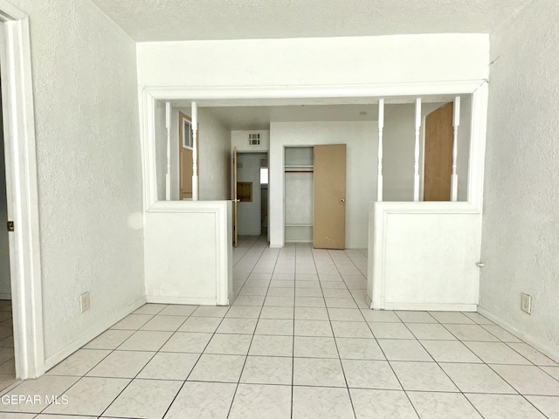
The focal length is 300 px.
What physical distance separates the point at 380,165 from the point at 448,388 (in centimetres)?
190

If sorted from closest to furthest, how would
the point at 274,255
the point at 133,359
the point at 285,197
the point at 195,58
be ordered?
the point at 133,359
the point at 195,58
the point at 274,255
the point at 285,197

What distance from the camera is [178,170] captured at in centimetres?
377

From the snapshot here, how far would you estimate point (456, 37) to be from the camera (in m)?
2.71

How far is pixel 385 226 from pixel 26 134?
2.75 m

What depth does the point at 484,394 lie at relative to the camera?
164cm

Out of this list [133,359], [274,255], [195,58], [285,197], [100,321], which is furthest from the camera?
[285,197]

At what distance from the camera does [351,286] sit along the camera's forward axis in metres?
3.62

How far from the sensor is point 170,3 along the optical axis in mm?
2260

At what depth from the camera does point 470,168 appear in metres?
2.77

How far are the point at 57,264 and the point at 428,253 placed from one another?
2.97 metres

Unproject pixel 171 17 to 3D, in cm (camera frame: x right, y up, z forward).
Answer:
(-87, 156, 246)

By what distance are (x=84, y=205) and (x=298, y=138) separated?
4.47 m

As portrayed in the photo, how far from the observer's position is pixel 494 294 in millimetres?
2594

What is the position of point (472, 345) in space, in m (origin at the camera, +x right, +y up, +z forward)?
(1.41, -0.99, 2.21)

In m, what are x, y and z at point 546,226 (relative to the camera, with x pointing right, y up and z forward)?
(1.81, -0.12, 2.06)

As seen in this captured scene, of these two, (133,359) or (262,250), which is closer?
(133,359)

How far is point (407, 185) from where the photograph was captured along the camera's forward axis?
4.52 m

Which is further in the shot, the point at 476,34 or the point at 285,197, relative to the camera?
the point at 285,197

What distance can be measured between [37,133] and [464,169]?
337 centimetres

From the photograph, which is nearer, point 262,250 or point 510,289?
point 510,289

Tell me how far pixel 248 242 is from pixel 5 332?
15.7 ft

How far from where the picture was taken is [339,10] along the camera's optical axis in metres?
2.35
